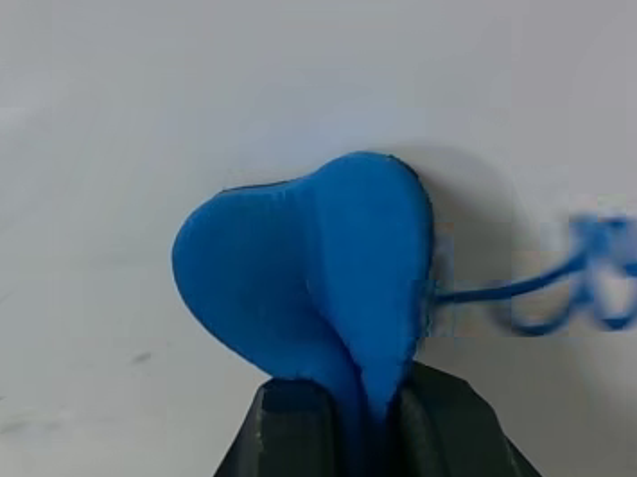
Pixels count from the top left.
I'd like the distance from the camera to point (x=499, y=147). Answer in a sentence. From the look of it, point (x=499, y=147) is 9.5cm from the camera.
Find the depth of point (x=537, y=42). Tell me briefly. Measured from the camera, point (x=537, y=42) is 8.7cm away.
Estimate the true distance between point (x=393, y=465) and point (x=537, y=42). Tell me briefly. As the crow flies, point (x=393, y=465) to point (x=537, y=42) is 5.2cm.
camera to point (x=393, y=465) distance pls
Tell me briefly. Point (x=393, y=465) is at a depth of 8.0cm.
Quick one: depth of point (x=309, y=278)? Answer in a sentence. From where the picture was taken, point (x=309, y=278) is about 9.2cm away.
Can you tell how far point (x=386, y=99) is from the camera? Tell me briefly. The estimated depth of point (x=386, y=99) from the camera is 9.4cm.
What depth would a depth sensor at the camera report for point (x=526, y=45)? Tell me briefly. The range from the camera to point (x=526, y=45) is 8.7cm.
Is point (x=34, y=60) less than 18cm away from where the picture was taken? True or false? true
